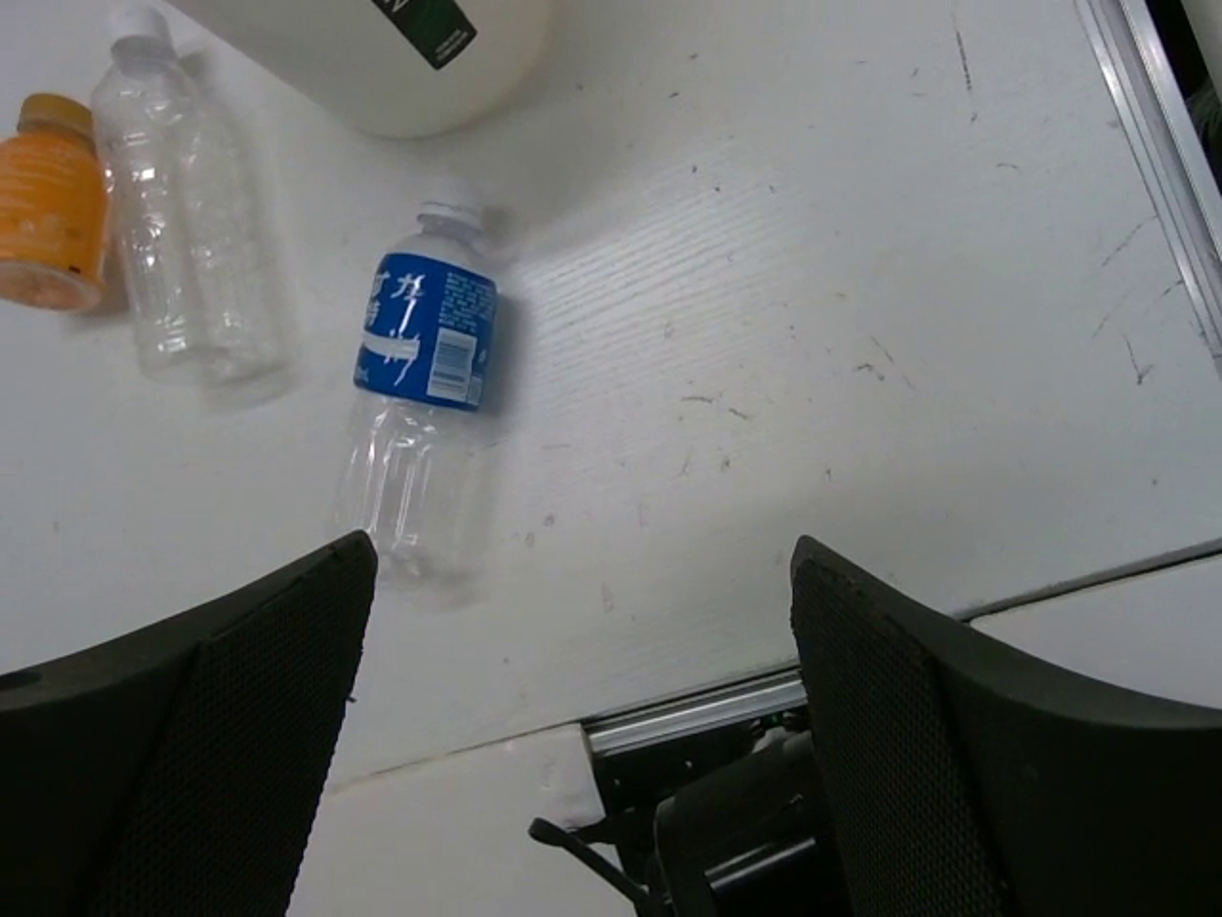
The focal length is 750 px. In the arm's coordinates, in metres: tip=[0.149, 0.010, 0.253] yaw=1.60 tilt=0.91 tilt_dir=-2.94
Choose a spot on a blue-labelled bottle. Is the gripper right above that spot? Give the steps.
Blue-labelled bottle: at (413, 482)
Going straight down, the gripper lands at: (703, 506)
Error right in the picture ≈ -0.164 m
Error up in the picture ≈ 0.011 m
Picture right, in the arm's axes = (cos(yaw), sin(yaw)) = (cos(1.60), sin(1.60)) = (-0.029, 1.000)
Picture up, in the arm's axes = (-sin(yaw), cos(yaw)) = (-1.000, -0.029)
Move = error right × picture right + error up × picture up = -0.164 × (-0.029, 1.000) + 0.011 × (-1.000, -0.029) = (-0.006, -0.164) m
Goal = tip + move = (0.149, 0.010) + (-0.006, -0.164) = (0.143, -0.154) m
Distance to move = √((-0.006)² + (-0.164)²) = 0.164 m
Lined up (within 0.02 m)? 0.164 ≥ 0.02, so no
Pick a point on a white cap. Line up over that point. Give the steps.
White cap: at (455, 199)
Going straight down, the gripper lands at: (703, 506)
Error right in the picture ≈ -0.120 m
Error up in the picture ≈ 0.153 m
Picture right, in the arm's axes = (cos(yaw), sin(yaw)) = (cos(1.60), sin(1.60)) = (-0.029, 1.000)
Picture up, in the arm's axes = (-sin(yaw), cos(yaw)) = (-1.000, -0.029)
Move = error right × picture right + error up × picture up = -0.120 × (-0.029, 1.000) + 0.153 × (-1.000, -0.029) = (-0.150, -0.124) m
Goal = tip + move = (0.149, 0.010) + (-0.150, -0.124) = (-0.001, -0.114) m
Distance to move = √((-0.150)² + (-0.124)²) = 0.195 m
Lined up before the move (within 0.02 m)? 0.195 ≥ 0.02, so no
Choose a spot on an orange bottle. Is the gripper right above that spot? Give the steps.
Orange bottle: at (52, 190)
Going straight down, the gripper lands at: (703, 506)
Error right in the picture ≈ -0.354 m
Error up in the picture ≈ 0.171 m
Picture right, in the arm's axes = (cos(yaw), sin(yaw)) = (cos(1.60), sin(1.60)) = (-0.029, 1.000)
Picture up, in the arm's axes = (-sin(yaw), cos(yaw)) = (-1.000, -0.029)
Move = error right × picture right + error up × picture up = -0.354 × (-0.029, 1.000) + 0.171 × (-1.000, -0.029) = (-0.161, -0.359) m
Goal = tip + move = (0.149, 0.010) + (-0.161, -0.359) = (-0.012, -0.349) m
Distance to move = √((-0.161)² + (-0.359)²) = 0.393 m
Lined up (within 0.02 m)? 0.393 ≥ 0.02, so no
